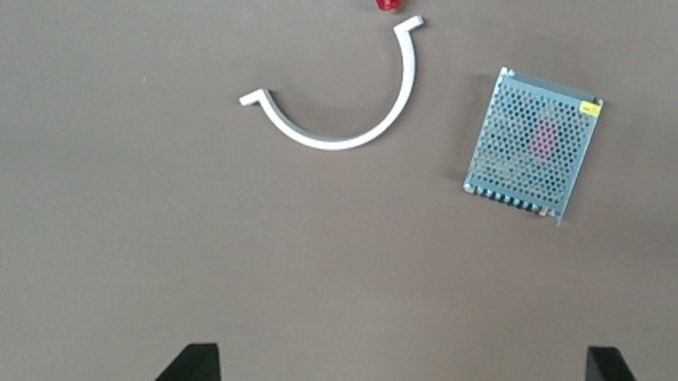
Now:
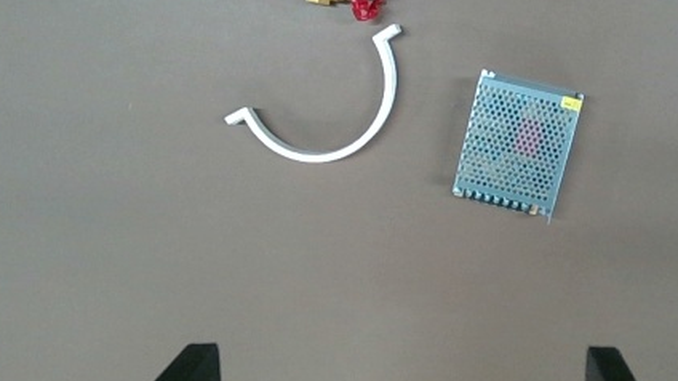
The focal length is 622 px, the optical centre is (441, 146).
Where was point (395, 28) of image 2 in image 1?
[417, 19]
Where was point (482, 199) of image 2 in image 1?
[492, 197]
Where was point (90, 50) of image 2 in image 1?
[105, 20]
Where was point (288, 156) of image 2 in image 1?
[301, 141]
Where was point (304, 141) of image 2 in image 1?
[318, 127]
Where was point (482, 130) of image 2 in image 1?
[498, 129]
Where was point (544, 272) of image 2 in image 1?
[549, 273]
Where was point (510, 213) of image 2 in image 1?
[520, 213]
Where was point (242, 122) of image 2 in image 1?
[256, 104]
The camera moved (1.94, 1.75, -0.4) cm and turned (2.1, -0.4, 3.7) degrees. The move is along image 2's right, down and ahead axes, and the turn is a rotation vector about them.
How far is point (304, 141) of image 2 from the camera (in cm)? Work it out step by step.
Same point in image 1: (318, 127)
Lens distortion: small
Corrected for the turn = (318, 127) rotated by (-2.1, 0.4, -3.7) degrees = (322, 158)
Parallax in x = 322 - 304 = 18 px
Pixels from centre = 322 - 441 = -119 px
Depth = (focal length * move right - pixels from centre * move ahead) / parallax = (622 * 1.94 - (-119) * (-0.4)) / 18 = (1206.68 - 47.6) / 18 = 1159.08 / 18 = 64.4 cm
